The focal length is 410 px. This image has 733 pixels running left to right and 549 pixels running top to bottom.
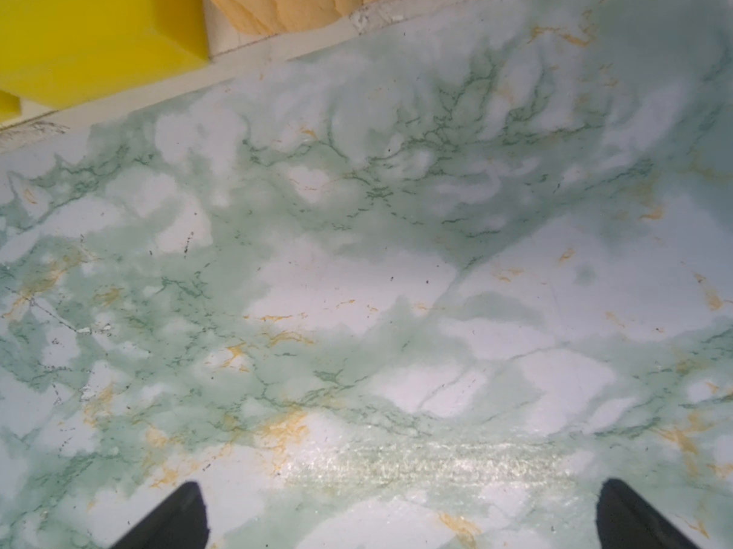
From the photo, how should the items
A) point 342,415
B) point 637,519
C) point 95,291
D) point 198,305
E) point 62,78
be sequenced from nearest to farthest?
point 637,519 < point 62,78 < point 342,415 < point 198,305 < point 95,291

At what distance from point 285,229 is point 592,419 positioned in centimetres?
17.3

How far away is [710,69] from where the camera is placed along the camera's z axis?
0.157 meters

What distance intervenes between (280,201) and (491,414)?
148mm

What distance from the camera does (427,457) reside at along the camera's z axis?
0.202 m

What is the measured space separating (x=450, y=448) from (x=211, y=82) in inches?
7.35

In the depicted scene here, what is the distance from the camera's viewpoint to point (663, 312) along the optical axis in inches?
6.55

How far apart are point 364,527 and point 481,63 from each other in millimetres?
225

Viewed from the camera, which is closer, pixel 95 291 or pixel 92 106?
pixel 92 106

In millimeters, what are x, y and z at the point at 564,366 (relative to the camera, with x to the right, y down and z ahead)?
(91, 40, 180)

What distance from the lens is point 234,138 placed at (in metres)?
0.227

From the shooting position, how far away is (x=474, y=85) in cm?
18.7

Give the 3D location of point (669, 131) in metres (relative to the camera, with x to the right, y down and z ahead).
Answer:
(0.129, -0.057, 0.162)

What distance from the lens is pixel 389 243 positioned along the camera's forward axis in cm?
20.3

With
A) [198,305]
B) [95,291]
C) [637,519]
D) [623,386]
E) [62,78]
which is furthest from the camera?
[95,291]

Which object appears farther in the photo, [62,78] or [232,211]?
[232,211]

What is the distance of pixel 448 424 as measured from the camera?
198mm

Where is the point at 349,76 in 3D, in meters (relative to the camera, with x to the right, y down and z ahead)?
(-0.008, -0.094, 0.206)

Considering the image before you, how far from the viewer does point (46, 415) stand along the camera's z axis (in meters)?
0.276

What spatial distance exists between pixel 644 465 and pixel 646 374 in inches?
1.53

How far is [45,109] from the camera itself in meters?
0.177

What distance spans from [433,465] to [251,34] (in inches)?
7.52

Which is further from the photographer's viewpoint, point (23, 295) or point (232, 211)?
point (23, 295)
